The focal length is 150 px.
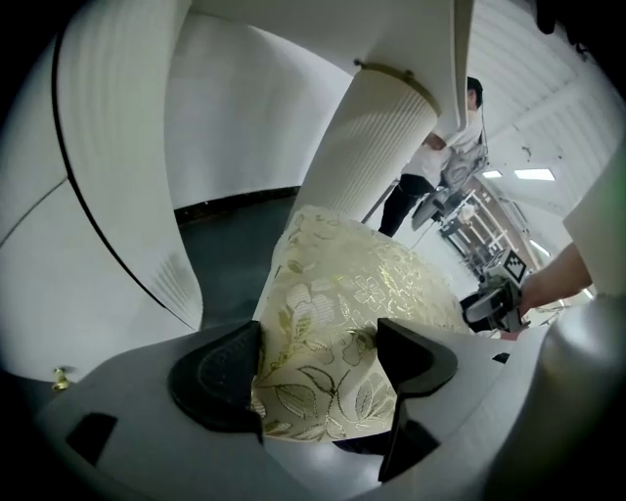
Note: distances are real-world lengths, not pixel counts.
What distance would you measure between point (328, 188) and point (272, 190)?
0.477m

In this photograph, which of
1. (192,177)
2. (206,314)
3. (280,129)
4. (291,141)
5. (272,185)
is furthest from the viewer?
(272,185)

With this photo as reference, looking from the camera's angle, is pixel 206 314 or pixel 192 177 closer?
pixel 206 314

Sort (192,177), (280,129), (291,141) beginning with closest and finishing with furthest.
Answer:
(192,177) → (280,129) → (291,141)

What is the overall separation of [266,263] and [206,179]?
42.1cm

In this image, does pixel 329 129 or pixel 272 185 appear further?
pixel 272 185

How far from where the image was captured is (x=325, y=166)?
1.350 ft

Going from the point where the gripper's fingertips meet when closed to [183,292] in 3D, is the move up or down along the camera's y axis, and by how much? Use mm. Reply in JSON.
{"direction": "down", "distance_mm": 31}

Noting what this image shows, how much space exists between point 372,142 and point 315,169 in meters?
0.190

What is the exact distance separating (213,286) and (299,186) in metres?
0.767

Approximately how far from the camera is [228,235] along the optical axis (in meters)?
0.567

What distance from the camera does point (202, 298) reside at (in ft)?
1.226

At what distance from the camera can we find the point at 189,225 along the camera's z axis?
1.654ft

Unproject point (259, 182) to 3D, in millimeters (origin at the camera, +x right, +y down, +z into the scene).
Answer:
(-290, -348, 694)

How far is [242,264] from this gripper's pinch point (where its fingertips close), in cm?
49.5

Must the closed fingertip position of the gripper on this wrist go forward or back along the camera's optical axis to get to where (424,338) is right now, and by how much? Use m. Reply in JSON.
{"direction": "back", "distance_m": 0.061}

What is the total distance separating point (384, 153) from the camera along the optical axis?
338 mm

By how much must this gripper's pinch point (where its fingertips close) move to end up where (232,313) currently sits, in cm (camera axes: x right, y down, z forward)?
(-26.3, 14.0, 28.5)

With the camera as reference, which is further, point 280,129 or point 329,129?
point 280,129

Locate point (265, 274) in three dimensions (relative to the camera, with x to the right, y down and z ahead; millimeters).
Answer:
(-190, 91, 534)

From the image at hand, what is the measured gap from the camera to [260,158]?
0.593 metres

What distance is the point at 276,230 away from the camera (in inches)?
27.30

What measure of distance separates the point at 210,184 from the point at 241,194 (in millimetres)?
169

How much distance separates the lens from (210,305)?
37.6 cm

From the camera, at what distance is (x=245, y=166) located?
1.871 ft

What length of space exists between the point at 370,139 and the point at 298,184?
0.667m

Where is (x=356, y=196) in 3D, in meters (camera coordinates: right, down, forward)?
(0.128, -0.172, 0.445)
